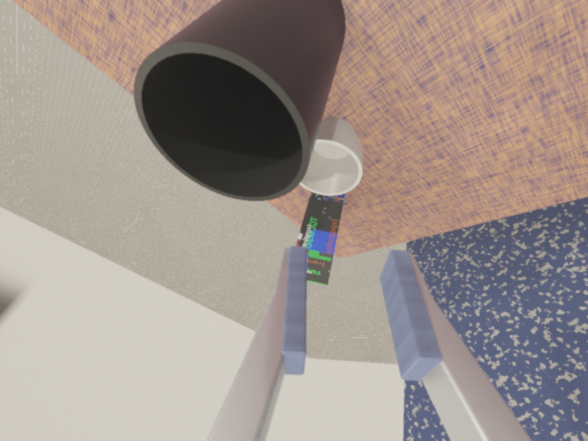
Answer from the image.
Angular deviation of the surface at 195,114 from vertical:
1°
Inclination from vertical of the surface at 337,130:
10°
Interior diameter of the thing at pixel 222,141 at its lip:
8 centimeters
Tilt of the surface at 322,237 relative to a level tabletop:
90°
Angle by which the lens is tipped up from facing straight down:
55°
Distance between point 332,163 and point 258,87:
11 centimeters
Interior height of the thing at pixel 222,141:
13 centimeters
